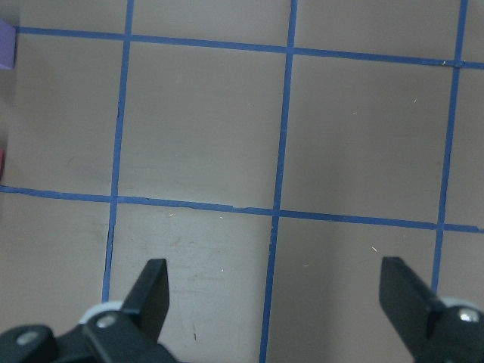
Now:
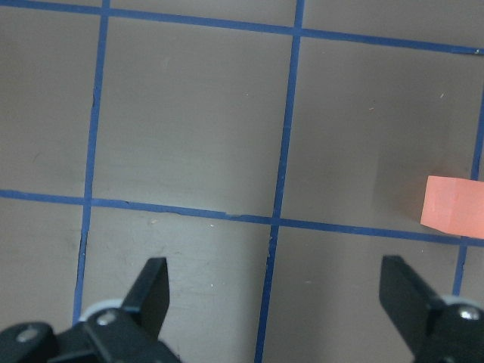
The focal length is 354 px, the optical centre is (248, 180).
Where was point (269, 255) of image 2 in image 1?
[271, 242]
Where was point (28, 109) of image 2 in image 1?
[62, 121]
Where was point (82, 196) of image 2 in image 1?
[109, 194]
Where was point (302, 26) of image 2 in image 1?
[294, 46]
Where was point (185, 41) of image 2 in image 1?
[195, 61]
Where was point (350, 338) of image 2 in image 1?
[345, 315]
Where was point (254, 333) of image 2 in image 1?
[260, 312]
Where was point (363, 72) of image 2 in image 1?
[347, 82]
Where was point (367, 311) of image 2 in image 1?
[359, 290]
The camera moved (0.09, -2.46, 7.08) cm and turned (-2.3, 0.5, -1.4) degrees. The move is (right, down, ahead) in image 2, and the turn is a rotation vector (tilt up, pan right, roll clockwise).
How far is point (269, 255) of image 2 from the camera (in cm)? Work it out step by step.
Match in image 1: (271, 242)
Lens distortion: small
Corrected for the turn = (271, 242) rotated by (2.3, -0.5, 1.4) degrees = (266, 228)
Parallax in y = 228 - 255 = -27 px
Pixels from centre = 228 - 180 = 48 px
Depth = (focal length * move down - pixels from centre * move ahead) / parallax = (354 * (-2.46) - 48 * 7.08) / (-27) = (-870.84 - 339.84) / (-27) = -1210.68 / (-27) = 44.8 cm
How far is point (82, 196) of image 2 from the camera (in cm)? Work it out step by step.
Match in image 1: (109, 194)
Lens distortion: small
Corrected for the turn = (109, 194) rotated by (2.3, -0.5, 1.4) degrees = (105, 176)
Parallax in x = 105 - 82 = 23 px
Pixels from centre = 105 - 248 = -143 px
Depth = (focal length * move right - pixels from centre * move ahead) / parallax = (354 * 0.09 - (-143) * 7.08) / 23 = (31.86 - (-1012.44)) / 23 = 1044.3 / 23 = 45.4 cm
